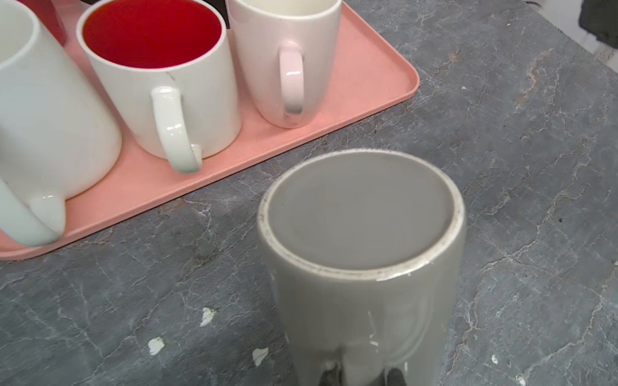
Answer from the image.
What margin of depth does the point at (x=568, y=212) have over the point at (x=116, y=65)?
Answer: The point at (x=568, y=212) is farther by 2.2in.
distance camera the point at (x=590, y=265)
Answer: 8.9in, roughly.
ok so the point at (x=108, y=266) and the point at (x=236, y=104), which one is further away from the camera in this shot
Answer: That's the point at (x=236, y=104).
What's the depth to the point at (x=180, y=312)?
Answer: The depth is 8.2in.
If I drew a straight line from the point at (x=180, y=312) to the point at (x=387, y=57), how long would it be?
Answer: approx 12.6in
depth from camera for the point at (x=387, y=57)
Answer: About 14.2in from the camera.
